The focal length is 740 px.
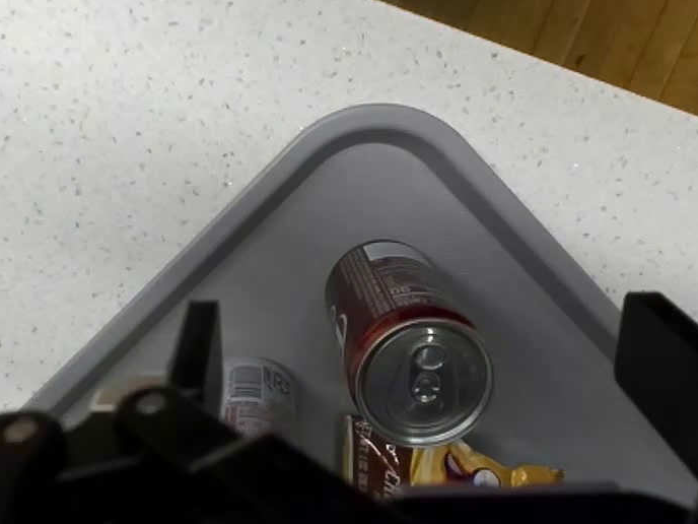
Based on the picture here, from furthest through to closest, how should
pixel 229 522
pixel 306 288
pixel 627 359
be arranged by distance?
pixel 306 288 → pixel 627 359 → pixel 229 522

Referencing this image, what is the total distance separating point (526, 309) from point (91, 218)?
228mm

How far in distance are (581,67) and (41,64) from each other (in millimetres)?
1077

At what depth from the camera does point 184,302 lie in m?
0.371

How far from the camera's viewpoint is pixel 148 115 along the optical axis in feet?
1.132

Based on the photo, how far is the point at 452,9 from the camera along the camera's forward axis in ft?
3.898

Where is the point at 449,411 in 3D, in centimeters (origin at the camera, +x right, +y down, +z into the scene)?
(3.8, 5.8, 29.3)

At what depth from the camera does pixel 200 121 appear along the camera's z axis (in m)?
0.349

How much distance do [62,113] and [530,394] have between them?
0.284m

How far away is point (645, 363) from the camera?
6.17 inches

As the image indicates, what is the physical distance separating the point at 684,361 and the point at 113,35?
0.283m

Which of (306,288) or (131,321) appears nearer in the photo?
(131,321)

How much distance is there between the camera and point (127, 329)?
14.06 inches

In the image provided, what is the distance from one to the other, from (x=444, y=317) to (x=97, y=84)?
0.635 ft

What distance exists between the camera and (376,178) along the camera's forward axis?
36.7 centimetres

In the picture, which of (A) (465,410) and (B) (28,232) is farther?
(B) (28,232)

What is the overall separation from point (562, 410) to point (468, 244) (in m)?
0.112

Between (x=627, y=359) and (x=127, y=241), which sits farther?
(x=127, y=241)

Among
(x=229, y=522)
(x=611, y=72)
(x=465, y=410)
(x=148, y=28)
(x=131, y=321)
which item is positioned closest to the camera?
(x=229, y=522)

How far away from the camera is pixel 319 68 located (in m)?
0.349

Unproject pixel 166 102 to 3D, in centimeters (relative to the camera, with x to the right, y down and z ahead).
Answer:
(-8.7, -7.6, 34.4)

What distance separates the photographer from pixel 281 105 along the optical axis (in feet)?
1.156

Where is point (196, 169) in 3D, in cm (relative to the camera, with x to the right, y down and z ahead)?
(-7.5, -4.5, 35.6)
